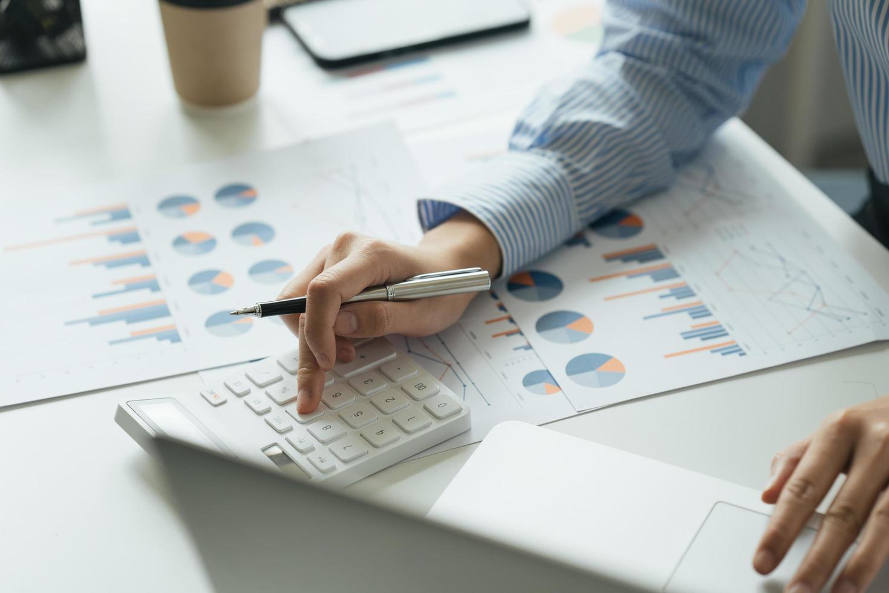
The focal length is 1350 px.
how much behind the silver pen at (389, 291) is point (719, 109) 17.8cm.
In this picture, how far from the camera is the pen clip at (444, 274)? 68.8cm.
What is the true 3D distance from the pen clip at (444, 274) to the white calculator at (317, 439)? 11.5cm.
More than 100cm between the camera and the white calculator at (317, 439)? No.
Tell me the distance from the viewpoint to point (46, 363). 68.4cm.
